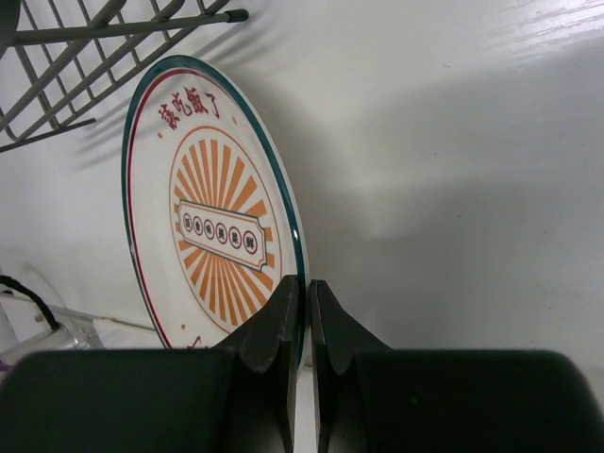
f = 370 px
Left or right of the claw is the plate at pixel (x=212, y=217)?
left
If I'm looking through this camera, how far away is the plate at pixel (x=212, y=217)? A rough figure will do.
22 cm
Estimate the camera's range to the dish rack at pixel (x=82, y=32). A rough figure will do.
13 cm
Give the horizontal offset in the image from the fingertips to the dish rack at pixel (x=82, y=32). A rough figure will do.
7 cm left
